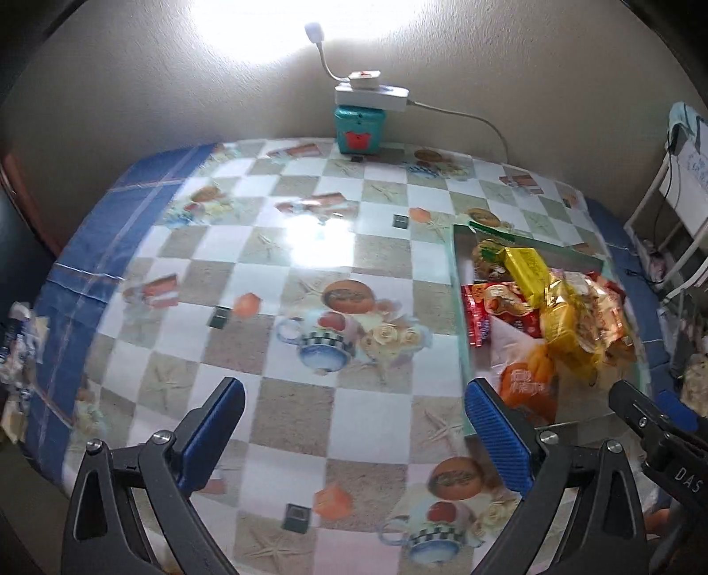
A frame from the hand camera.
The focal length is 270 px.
Input: depth of the spot at pixel 315,197
Output: Roughly 35.8cm from the viewpoint.
Input: depth of the spot at pixel 482,394
Output: Roughly 9.4cm from the viewpoint.
Input: depth of the spot at pixel 342,109
Output: Roughly 36.1cm from the viewpoint.
Input: depth of the spot at pixel 448,461
Output: Roughly 19.2cm from the viewpoint.
Input: depth of the spot at pixel 475,516
Output: Roughly 16.1cm from the viewpoint.
Input: depth of the spot at pixel 213,163
Output: Roughly 42.0cm from the viewpoint.
